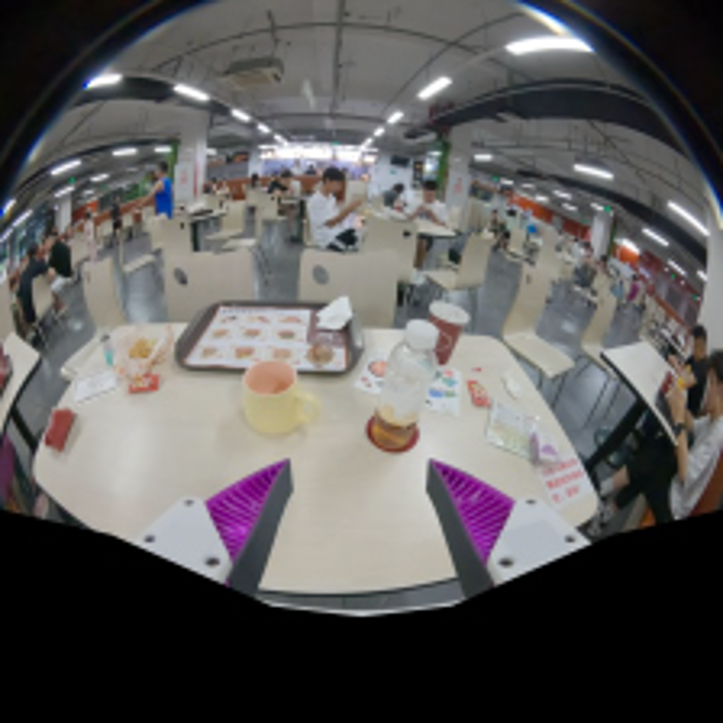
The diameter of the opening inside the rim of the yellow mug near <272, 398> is 8.0 cm.
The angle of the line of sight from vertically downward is 53 deg.
